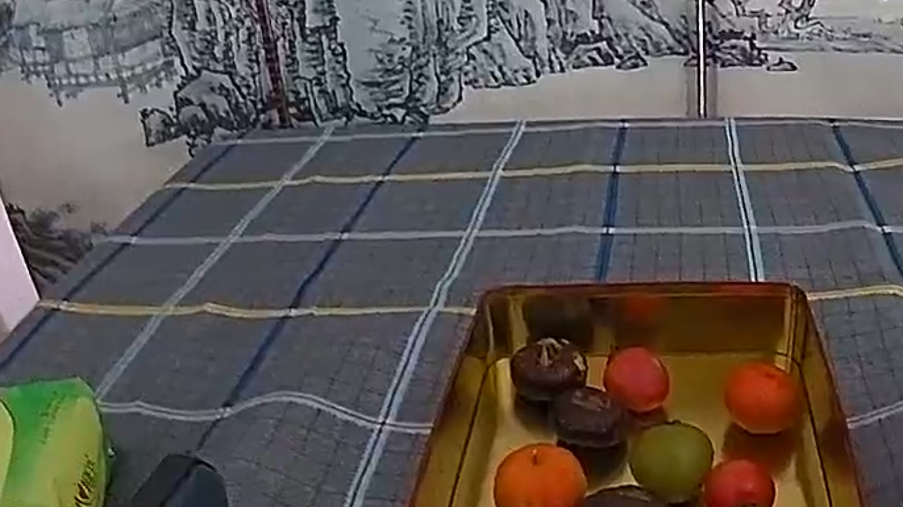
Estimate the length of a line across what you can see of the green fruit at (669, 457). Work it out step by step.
Physical size ≈ 3.7 cm
Edges: (632, 439), (705, 476)
Size in the image = √((705 - 632)² + (476 - 439)²) = 82 px
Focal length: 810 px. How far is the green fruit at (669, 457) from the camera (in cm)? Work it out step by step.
Depth = focal length · physical size / size in the image = 810 · 3.7 / 82 = 36.5 cm
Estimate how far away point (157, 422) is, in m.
0.43
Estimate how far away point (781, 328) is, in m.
0.44
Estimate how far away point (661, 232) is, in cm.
59.6
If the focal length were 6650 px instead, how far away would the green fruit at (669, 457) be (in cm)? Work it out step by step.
Depth = focal length · physical size / size in the image = 6650 · 3.7 / 82 = 300.1 cm
